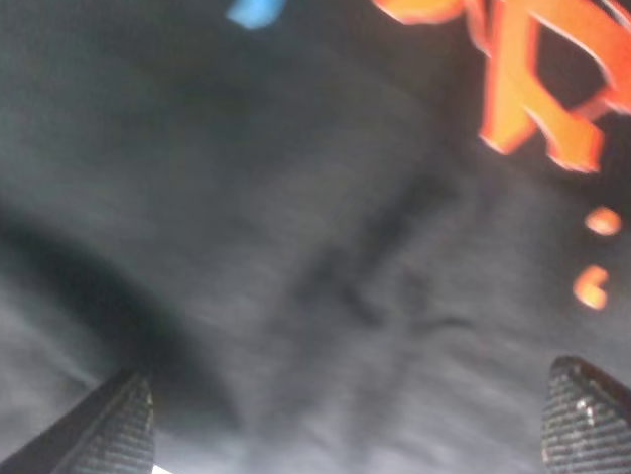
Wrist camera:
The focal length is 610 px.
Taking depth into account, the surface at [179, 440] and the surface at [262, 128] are 0.09 m apart.
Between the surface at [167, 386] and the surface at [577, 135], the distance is 0.12 m.
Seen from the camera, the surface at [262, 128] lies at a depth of 0.14 m.
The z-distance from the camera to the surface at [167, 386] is 0.17 m.
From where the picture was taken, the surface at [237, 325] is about 0.16 m away.
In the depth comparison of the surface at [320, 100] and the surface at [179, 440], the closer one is the surface at [320, 100].
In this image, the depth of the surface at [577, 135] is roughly 0.13 m.
